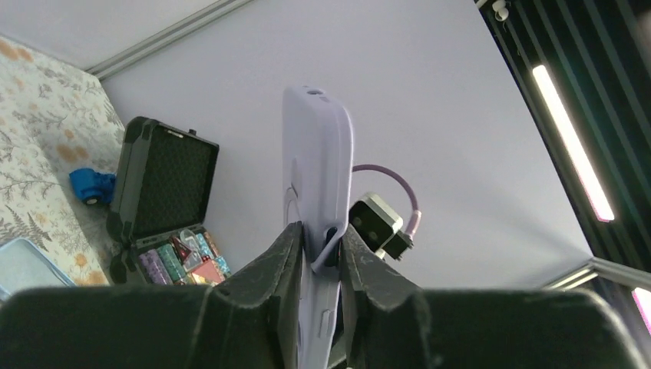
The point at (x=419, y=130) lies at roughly 0.855 m from the camera.
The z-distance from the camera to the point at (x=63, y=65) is 0.705 m.
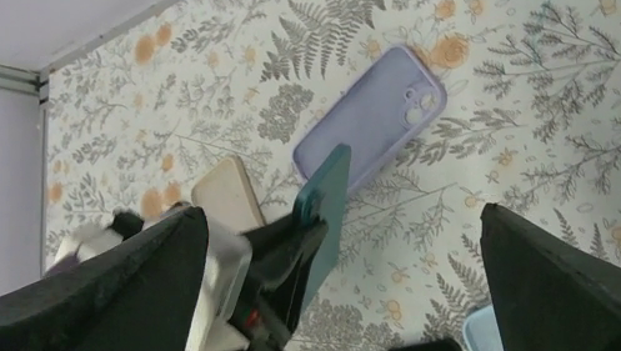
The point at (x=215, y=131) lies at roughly 0.600 m from the camera.
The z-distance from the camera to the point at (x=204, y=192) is 0.594 m.
